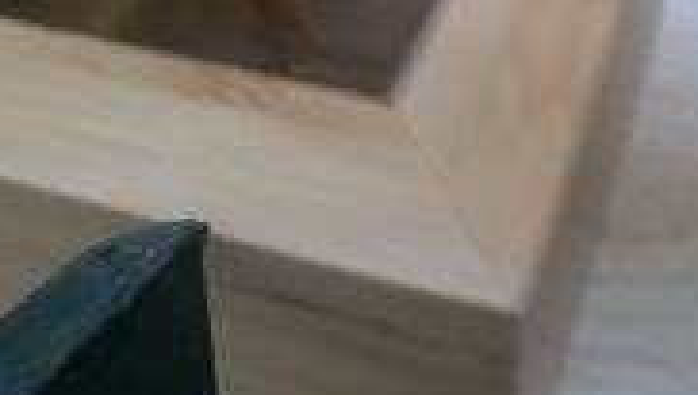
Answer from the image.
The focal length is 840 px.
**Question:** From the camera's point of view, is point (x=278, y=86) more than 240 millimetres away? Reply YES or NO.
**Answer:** NO

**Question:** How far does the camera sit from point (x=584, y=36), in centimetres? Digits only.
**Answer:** 10.6

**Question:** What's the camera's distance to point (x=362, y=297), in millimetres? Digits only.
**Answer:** 98

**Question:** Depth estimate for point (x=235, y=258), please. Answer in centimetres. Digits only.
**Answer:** 10.2

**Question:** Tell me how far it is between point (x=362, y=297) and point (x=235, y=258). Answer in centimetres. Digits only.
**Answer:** 1.6

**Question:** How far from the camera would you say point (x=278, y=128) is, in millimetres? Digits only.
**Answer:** 104

